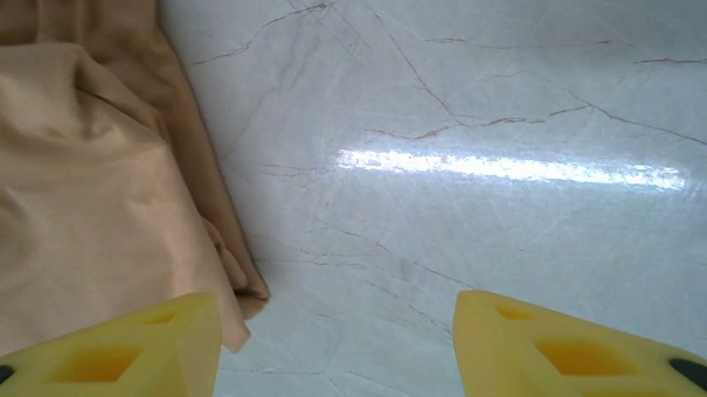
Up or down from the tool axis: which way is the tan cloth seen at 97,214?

Down

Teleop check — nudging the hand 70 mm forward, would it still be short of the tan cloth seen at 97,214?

Yes

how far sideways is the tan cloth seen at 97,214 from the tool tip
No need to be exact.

10 cm left

